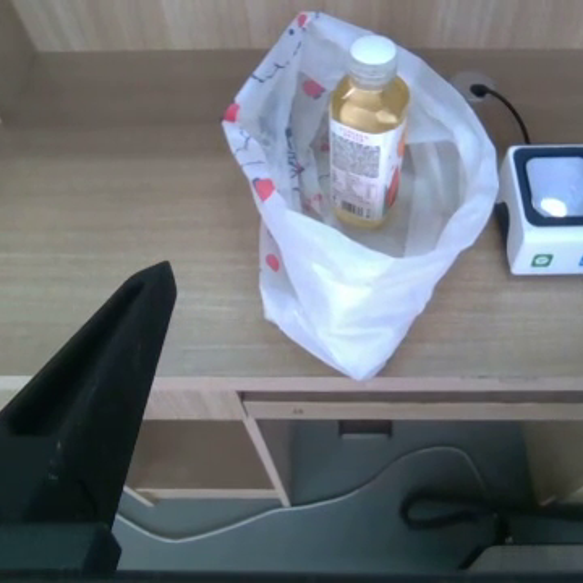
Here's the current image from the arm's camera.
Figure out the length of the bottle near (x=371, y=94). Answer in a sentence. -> At full length, the bottle near (x=371, y=94) measures close to 17.5 cm.
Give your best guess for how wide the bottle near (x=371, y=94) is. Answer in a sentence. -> The width across the bottle near (x=371, y=94) works out to 6.4 cm.
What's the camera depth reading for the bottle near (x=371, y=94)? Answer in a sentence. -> The camera depth at the bottle near (x=371, y=94) is 42.0 cm.
